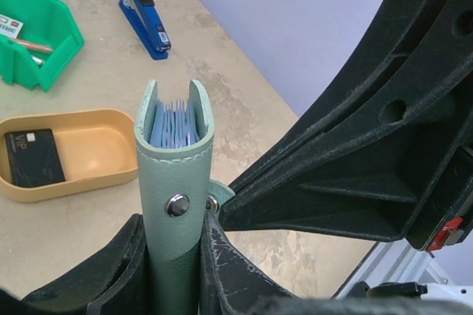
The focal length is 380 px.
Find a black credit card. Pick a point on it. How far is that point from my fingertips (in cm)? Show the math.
Where the fingertips would meet: pixel (176, 222), depth ~ 14.8 cm
Black credit card: pixel (30, 145), depth ~ 46.7 cm
Ahead = object depth - fingertip depth = 46.7 - 14.8 = 31.9 cm
Right of the fingertips ~ -19.7 cm
Down from the fingertips ~ -4.1 cm
Distance = sqrt(ahead**2 + right**2 + down**2) = sqrt(31.9**2 + (-19.7)**2 + (-4.1)**2) = 37.7 cm
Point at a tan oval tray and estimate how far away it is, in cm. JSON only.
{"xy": [93, 132], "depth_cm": 53.7}
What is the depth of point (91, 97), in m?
0.58
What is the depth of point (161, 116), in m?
0.11
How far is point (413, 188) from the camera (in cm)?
15.1
